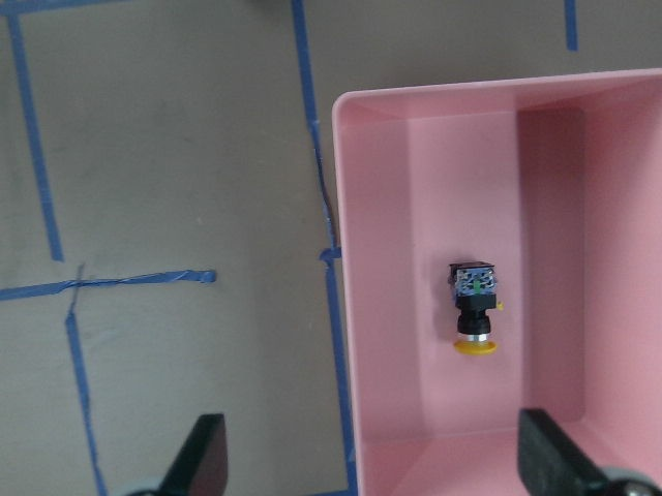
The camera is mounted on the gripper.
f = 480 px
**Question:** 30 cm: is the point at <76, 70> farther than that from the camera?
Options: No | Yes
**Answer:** Yes

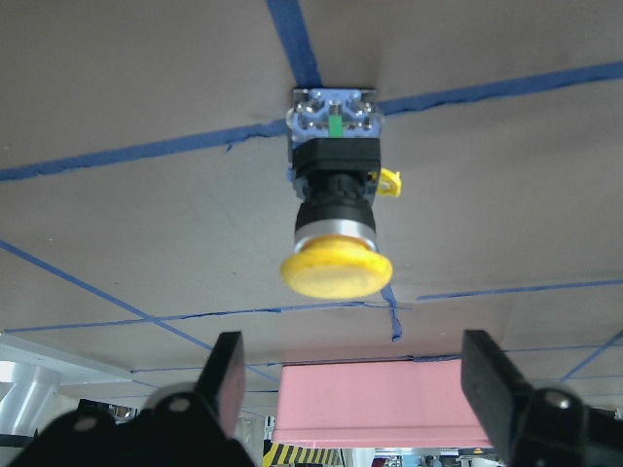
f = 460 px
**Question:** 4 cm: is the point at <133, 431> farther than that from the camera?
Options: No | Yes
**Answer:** Yes

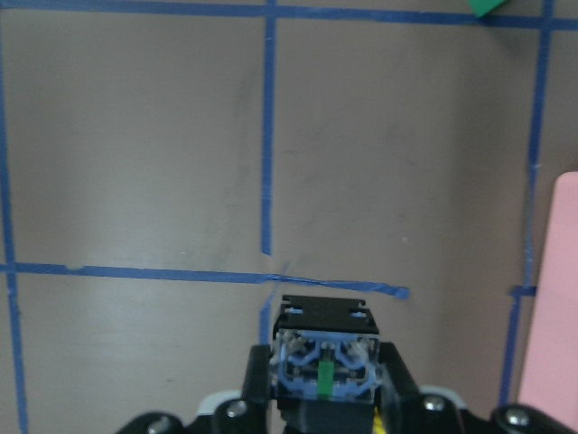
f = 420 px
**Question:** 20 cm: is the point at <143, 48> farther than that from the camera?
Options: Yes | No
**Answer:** Yes

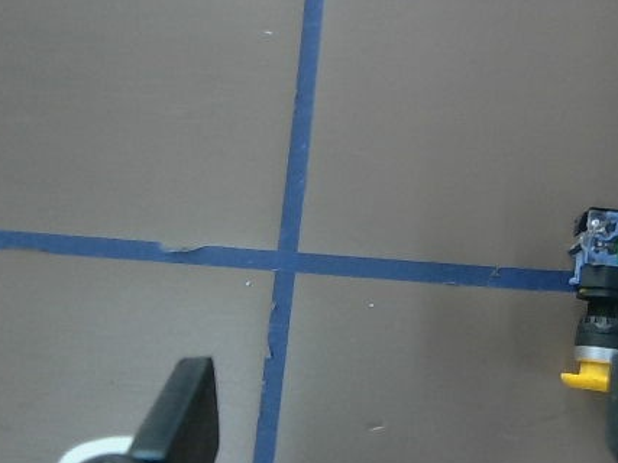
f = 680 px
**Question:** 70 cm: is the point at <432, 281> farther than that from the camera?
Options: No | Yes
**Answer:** No

